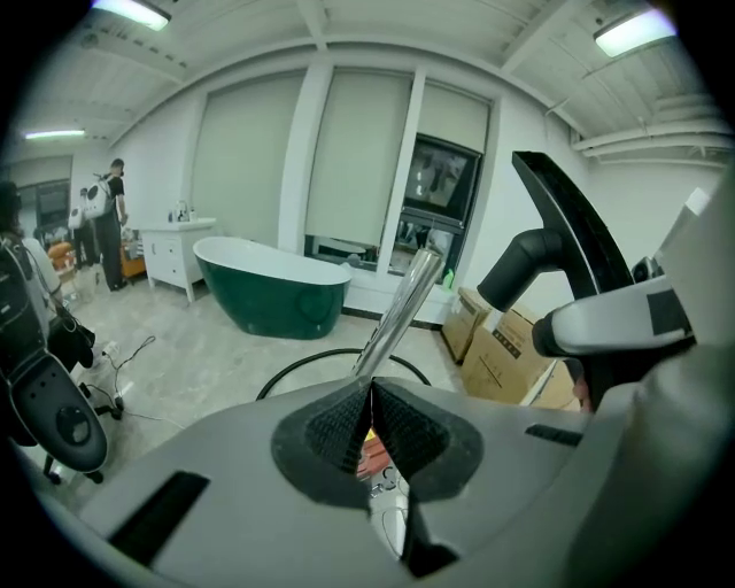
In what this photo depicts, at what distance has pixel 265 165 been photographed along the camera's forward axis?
134.5 cm

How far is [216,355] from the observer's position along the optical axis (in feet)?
2.994

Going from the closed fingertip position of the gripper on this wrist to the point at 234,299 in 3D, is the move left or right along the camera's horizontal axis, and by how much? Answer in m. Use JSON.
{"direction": "left", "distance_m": 0.923}

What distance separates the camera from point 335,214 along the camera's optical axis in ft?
5.124

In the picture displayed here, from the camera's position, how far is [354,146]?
131.9 cm

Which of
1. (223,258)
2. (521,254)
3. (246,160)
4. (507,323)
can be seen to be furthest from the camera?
(246,160)

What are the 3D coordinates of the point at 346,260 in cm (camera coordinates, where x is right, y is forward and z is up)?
(-28.1, 202.5, 36.6)

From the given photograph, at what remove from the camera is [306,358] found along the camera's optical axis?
1096 millimetres

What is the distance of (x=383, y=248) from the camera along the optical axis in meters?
1.541

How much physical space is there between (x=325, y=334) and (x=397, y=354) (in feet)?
1.995

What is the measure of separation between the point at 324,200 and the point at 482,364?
1.856 meters

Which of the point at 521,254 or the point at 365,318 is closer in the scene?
the point at 521,254

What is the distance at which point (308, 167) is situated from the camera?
1.342m

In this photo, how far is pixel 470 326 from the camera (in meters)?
1.185

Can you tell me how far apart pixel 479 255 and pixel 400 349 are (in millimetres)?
1134

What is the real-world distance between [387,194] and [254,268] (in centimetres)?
136.3

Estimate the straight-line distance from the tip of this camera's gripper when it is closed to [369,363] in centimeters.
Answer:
8.9

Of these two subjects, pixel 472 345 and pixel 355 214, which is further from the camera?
pixel 355 214

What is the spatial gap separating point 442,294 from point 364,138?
165.8cm

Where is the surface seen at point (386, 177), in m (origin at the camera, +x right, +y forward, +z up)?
(0.149, 1.411, 1.034)

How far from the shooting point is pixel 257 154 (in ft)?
4.255

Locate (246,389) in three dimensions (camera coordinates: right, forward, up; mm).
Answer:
(-700, 783, -562)

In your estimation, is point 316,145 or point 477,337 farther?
point 316,145

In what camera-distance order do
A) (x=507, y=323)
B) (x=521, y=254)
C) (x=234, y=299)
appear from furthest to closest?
(x=234, y=299)
(x=507, y=323)
(x=521, y=254)

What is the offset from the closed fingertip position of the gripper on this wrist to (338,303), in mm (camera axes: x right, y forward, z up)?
(-249, 1187, -44)

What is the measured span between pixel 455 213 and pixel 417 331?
4.200 feet

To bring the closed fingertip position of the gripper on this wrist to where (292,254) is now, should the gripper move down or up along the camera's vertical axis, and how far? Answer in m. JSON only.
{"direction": "up", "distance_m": 0.383}
